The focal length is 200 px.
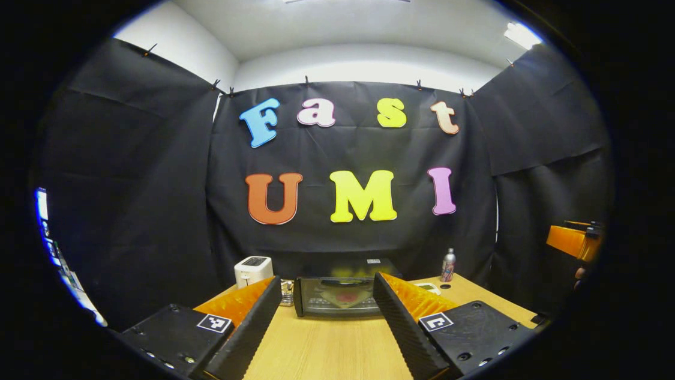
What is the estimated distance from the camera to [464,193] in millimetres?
983

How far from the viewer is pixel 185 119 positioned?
0.71 meters

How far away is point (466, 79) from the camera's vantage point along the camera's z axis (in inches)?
50.06

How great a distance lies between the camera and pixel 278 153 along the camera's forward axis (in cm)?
100.3

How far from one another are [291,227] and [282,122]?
2.226 ft

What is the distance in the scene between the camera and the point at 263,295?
102 millimetres

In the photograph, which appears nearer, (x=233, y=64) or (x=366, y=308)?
(x=366, y=308)

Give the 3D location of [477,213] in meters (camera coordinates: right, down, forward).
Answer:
(0.847, 0.151, 0.928)

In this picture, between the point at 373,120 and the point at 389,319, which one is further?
the point at 373,120

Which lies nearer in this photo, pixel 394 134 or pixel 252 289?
pixel 252 289

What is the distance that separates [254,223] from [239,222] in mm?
86

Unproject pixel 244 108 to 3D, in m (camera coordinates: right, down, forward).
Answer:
(-0.590, -0.599, 1.029)

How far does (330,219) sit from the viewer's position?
95.0 centimetres

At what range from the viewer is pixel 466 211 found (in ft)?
3.15

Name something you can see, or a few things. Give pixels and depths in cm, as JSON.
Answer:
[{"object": "electric oven", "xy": [340, 296], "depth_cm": 50.3}]

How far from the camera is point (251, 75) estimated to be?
1.35 meters

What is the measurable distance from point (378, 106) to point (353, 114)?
186 mm

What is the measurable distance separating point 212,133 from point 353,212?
3.260ft
